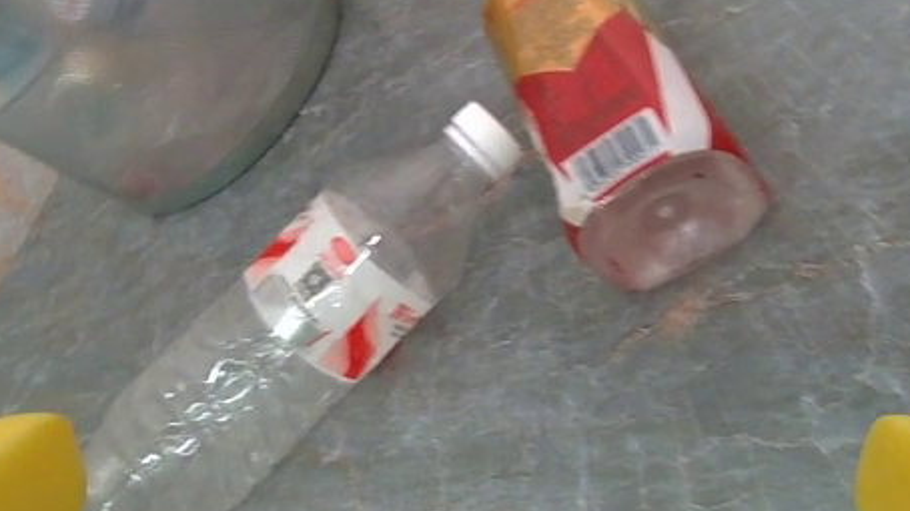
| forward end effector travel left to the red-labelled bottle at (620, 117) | 6.5 in |
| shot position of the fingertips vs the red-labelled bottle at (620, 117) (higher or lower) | Lower |
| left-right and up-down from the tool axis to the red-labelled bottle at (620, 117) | Right by 1.9 in, down by 1.1 in |
